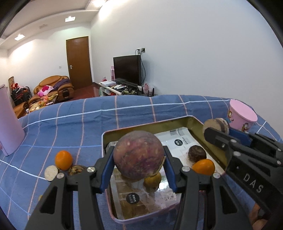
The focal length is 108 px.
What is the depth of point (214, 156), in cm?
17.2
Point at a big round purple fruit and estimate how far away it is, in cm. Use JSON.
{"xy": [139, 155], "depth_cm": 8.3}
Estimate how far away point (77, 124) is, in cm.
24.5
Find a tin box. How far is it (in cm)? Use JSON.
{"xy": [194, 122], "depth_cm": 22.4}
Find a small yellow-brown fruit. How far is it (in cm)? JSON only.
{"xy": [153, 180], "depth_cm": 13.5}
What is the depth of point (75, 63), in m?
3.097
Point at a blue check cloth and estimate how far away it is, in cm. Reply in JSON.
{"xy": [71, 124], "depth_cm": 24.4}
